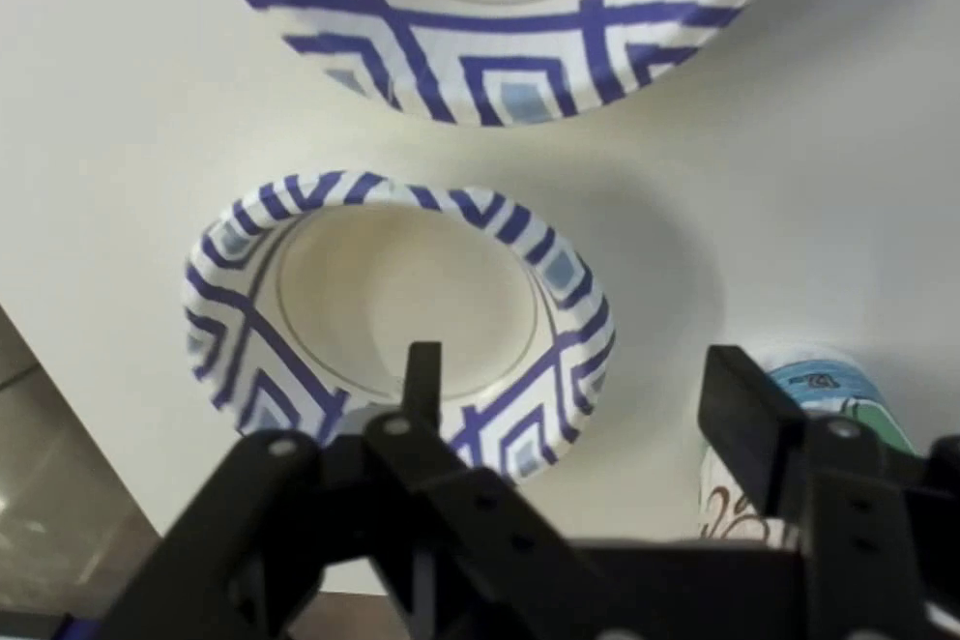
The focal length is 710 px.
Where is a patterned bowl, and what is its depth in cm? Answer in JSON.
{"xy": [351, 264], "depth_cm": 26.8}
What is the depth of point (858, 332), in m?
0.244
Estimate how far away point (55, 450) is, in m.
1.659
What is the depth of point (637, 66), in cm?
15.9
